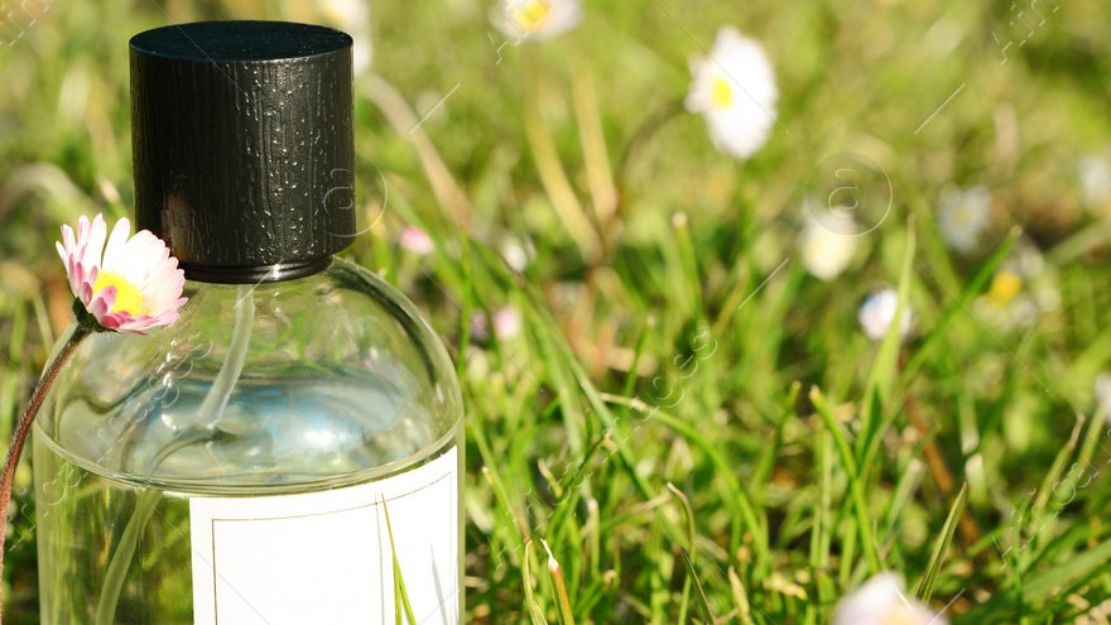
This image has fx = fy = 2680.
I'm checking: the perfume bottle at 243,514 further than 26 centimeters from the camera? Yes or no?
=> yes
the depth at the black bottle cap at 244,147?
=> 33.2 centimeters
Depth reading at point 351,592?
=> 34.2 centimeters
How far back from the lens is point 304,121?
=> 33.4 centimeters
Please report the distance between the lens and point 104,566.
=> 34.7 centimeters
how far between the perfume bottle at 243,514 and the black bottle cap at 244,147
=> 4.6 centimeters
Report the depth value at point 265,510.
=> 33.4 centimeters
